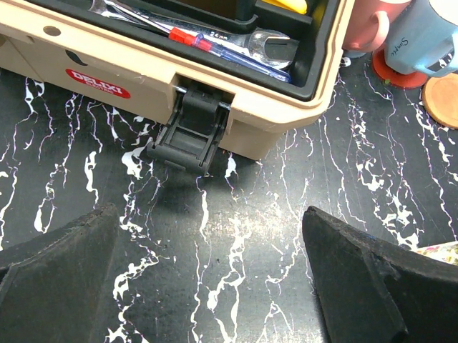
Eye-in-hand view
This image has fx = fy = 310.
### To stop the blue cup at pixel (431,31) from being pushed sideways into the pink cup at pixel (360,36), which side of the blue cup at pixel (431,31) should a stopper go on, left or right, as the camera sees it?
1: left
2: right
1: left

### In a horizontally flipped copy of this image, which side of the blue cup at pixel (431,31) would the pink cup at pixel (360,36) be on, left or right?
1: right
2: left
1: right

